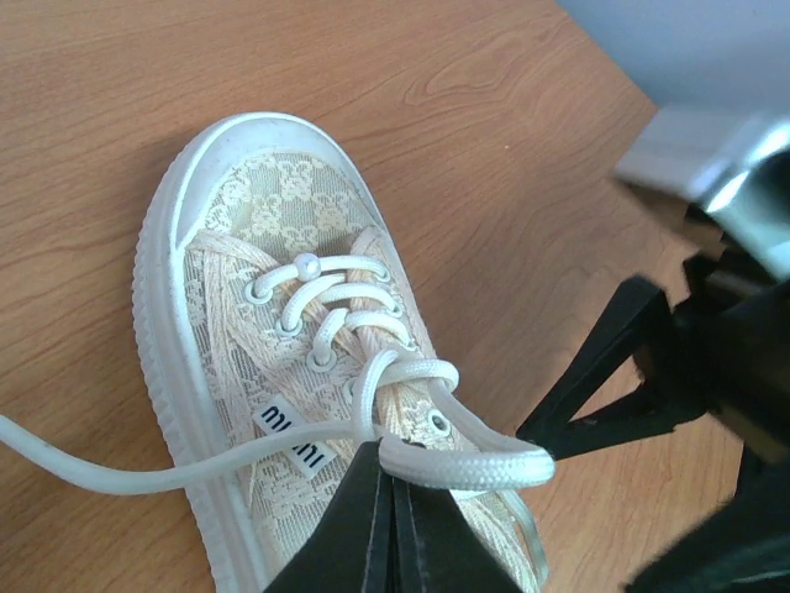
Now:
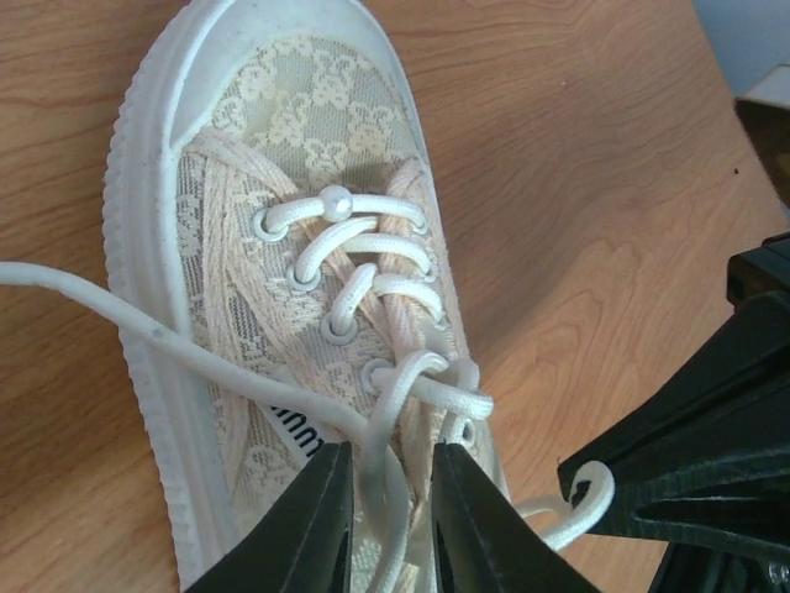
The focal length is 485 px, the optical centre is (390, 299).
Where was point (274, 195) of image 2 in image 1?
[259, 269]
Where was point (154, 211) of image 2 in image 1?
[168, 299]
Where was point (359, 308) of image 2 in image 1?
[336, 341]
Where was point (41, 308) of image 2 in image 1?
[90, 399]
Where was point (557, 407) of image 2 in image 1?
hidden
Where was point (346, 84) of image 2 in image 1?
[307, 181]
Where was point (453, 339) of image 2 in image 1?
[423, 356]
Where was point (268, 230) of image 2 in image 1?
[257, 295]
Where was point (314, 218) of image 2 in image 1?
[292, 280]
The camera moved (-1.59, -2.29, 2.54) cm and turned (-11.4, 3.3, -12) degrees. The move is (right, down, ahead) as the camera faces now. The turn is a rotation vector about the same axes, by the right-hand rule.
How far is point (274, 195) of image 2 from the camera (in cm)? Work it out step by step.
Match in image 1: (259, 269)
Lens distortion: small
With the camera's turn undone = (259, 269) rotated by (11.4, -3.3, 12) degrees = (243, 137)
Disparity in y = 137 - 195 = -58 px
Pixels from centre = 137 - 299 = -162 px
Depth = (focal length * move down - pixels from centre * move ahead) / disparity = (485 * (-2.29) - (-162) * 2.54) / (-58) = (-1110.65 - (-411.48)) / (-58) = -699.17 / (-58) = 12.1 cm
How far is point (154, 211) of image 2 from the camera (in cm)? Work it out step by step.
Match in image 1: (168, 299)
Lens distortion: small
With the camera's turn undone = (168, 299) rotated by (11.4, -3.3, 12) degrees = (142, 148)
Disparity in y = 148 - 211 = -63 px
Pixels from centre = 148 - 299 = -151 px
Depth = (focal length * move down - pixels from centre * move ahead) / disparity = (485 * (-2.29) - (-151) * 2.54) / (-63) = (-1110.65 - (-383.54)) / (-63) = -727.11 / (-63) = 11.5 cm
